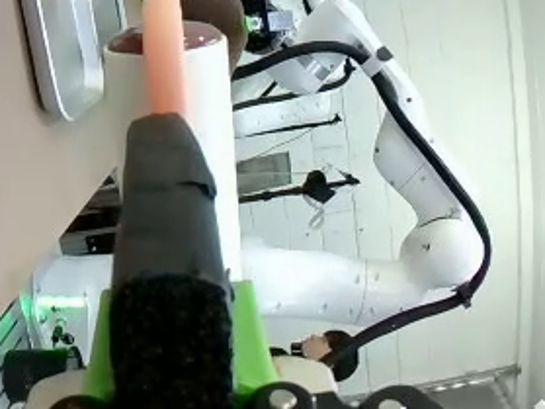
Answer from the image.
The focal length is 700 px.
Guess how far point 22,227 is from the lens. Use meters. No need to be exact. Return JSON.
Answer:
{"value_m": 0.72}
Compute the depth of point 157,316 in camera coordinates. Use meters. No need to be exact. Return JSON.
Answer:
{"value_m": 0.11}
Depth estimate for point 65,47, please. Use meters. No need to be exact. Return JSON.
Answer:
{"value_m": 0.98}
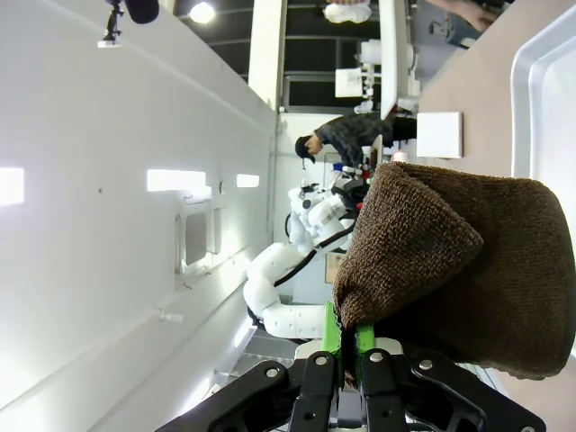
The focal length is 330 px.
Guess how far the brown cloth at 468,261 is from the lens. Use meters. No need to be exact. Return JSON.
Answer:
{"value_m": 0.11}
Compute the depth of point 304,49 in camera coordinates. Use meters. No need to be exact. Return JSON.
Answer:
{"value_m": 5.69}
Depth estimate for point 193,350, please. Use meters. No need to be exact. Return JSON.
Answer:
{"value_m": 3.38}
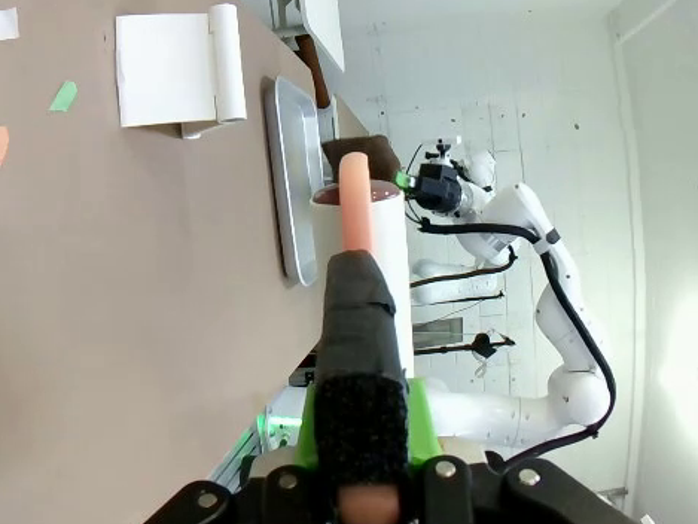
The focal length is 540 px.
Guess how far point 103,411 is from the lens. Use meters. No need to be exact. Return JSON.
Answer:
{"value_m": 0.37}
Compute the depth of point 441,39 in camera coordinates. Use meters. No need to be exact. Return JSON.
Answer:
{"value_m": 3.98}
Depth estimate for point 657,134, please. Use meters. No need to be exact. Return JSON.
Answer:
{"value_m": 3.03}
